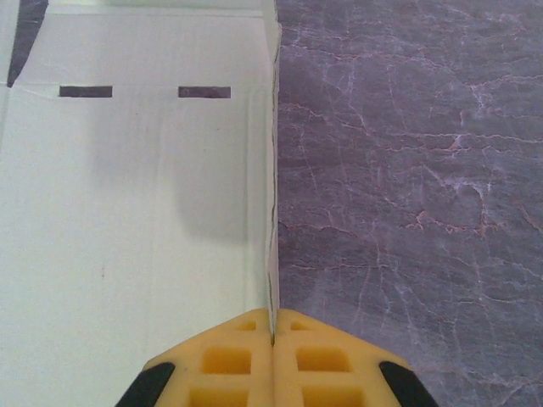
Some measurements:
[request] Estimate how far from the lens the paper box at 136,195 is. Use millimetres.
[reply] 147
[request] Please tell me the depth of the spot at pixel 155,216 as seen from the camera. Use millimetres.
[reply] 144
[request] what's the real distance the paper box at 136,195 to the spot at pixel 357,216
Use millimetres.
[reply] 103
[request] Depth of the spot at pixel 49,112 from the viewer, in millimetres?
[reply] 159
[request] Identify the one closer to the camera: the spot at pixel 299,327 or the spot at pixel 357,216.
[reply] spot at pixel 299,327
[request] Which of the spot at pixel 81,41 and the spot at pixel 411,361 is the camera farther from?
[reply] spot at pixel 81,41
